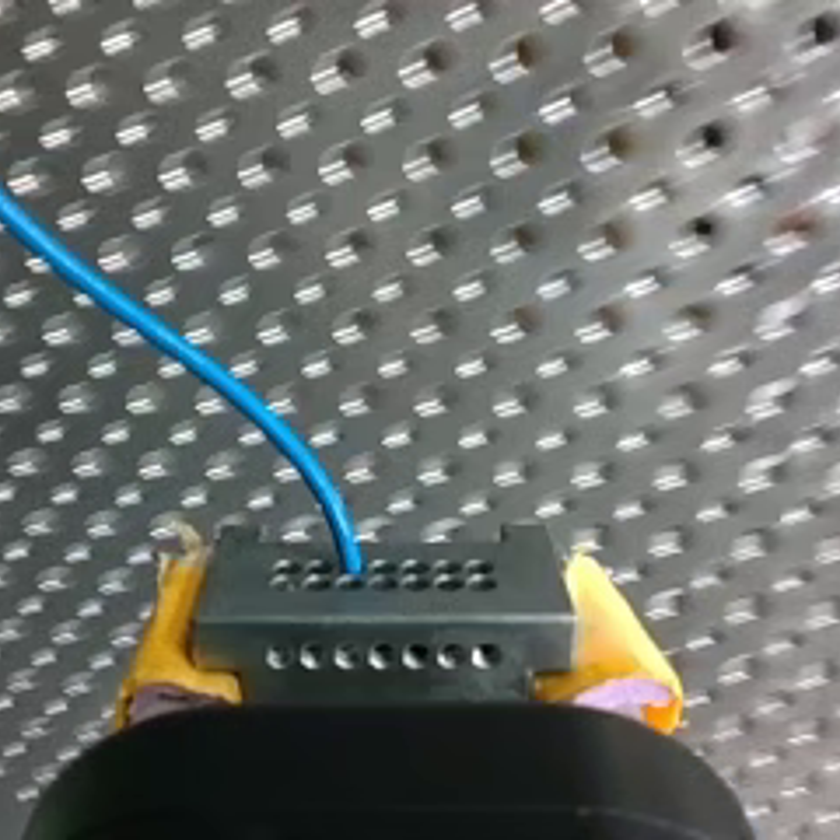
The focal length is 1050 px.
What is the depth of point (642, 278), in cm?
24.8
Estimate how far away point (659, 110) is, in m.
0.23
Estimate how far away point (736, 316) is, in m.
0.24
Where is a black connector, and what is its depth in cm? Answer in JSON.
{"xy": [383, 628], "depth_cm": 11.2}
